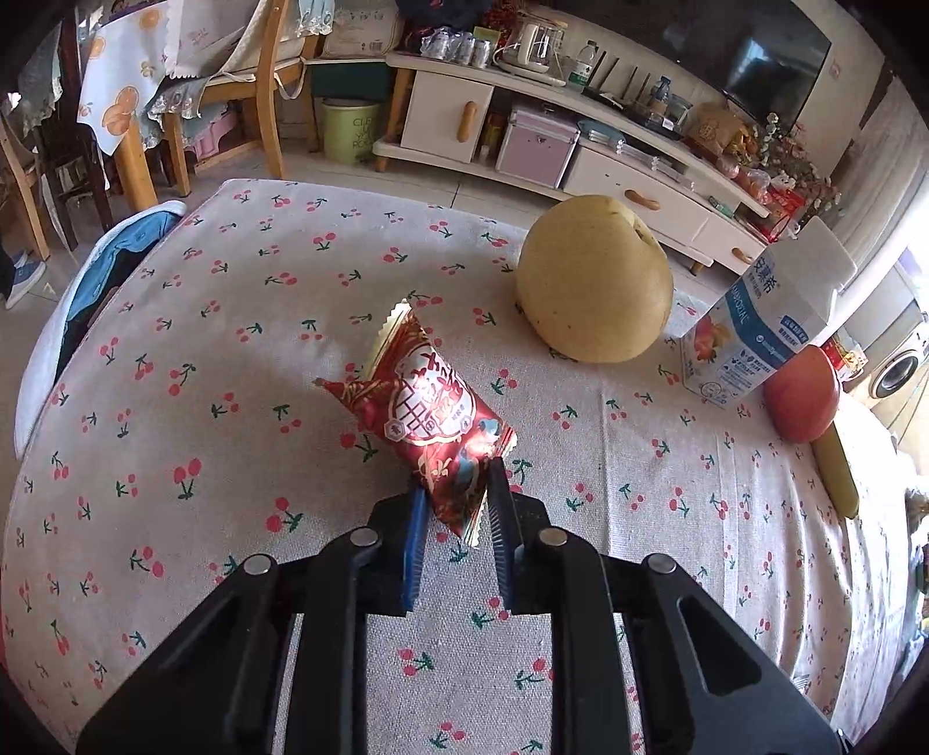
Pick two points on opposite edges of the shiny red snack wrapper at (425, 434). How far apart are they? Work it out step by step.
Actual size ≈ 3.3 cm
Edge pixels: (400, 457), (473, 392)
Size in pixels = sqrt((473 - 400)^2 + (457 - 392)^2) = 98 px
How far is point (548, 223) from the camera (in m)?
0.14
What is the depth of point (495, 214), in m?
1.06
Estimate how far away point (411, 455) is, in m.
0.11
